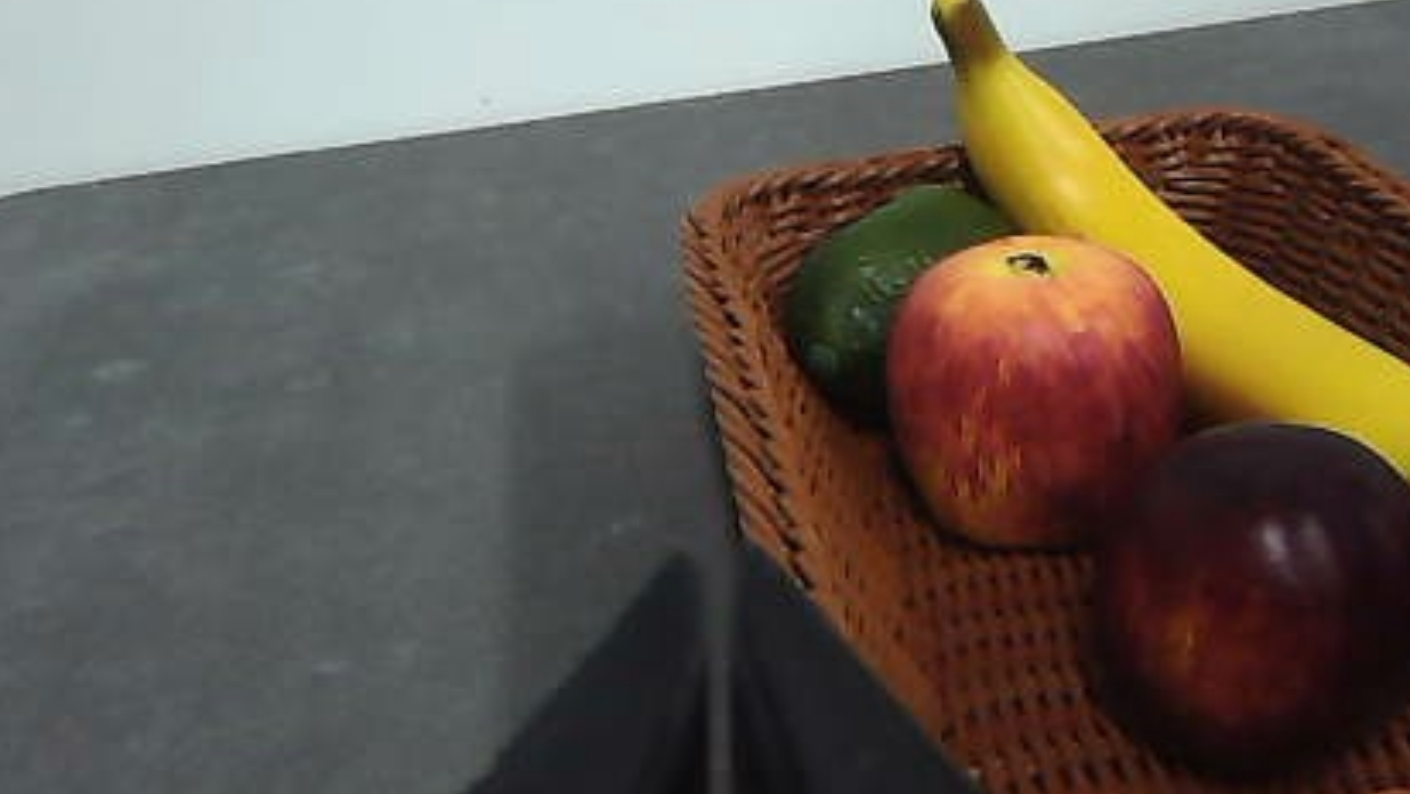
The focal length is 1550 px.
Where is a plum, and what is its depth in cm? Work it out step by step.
Pixel: (1267, 593)
Opposite edges: (1152, 724), (1377, 461)
Span in the image = √((1377 - 1152)² + (724 - 461)²) = 346 px
True span ≈ 6.5 cm
Depth = focal length × true span / span in the image = 1550 × 6.5 / 346 = 29.1 cm
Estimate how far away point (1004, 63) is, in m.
0.444
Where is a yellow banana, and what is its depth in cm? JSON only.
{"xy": [1192, 275], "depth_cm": 40.1}
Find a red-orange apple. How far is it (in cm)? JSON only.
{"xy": [1035, 381], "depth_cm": 34.4}
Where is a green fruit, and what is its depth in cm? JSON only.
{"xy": [874, 278], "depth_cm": 41.3}
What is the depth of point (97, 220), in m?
0.685
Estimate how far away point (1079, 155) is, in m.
0.434
